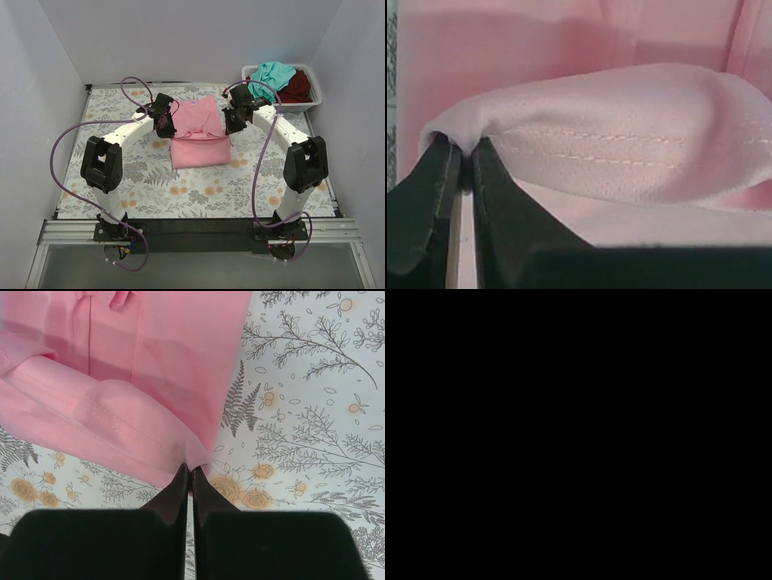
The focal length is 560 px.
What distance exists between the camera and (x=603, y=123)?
0.577ft

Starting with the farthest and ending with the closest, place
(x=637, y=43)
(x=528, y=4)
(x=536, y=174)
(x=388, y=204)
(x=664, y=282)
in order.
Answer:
(x=637, y=43), (x=528, y=4), (x=536, y=174), (x=388, y=204), (x=664, y=282)

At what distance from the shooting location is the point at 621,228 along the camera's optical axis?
0.867 ft

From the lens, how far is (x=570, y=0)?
0.712 ft

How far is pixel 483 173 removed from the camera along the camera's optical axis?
4.40 inches

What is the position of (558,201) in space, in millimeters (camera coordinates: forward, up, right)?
(234, -23, -9)

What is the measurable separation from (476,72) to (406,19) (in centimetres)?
3.5

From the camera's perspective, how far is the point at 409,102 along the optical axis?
0.704 feet

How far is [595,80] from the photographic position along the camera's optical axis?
16.8 cm

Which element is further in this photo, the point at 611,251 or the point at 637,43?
the point at 637,43

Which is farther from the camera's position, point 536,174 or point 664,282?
point 536,174

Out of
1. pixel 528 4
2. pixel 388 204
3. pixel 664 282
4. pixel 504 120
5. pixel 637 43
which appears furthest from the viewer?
pixel 637 43

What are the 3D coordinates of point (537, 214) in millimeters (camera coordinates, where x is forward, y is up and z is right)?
(93, -11, -7)

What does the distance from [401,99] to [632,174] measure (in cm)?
9.3

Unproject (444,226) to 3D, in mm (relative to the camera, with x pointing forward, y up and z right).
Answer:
(88, -13, -21)

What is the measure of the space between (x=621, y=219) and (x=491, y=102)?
4.77 inches

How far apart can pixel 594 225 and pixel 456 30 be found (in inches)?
4.17

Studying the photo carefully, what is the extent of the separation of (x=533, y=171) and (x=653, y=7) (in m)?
0.10

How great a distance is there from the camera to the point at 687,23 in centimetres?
24.7

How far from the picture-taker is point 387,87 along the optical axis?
20.8 centimetres

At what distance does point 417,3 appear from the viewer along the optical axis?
195 millimetres

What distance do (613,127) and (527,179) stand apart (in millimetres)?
33

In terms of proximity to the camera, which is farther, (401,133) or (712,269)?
(401,133)
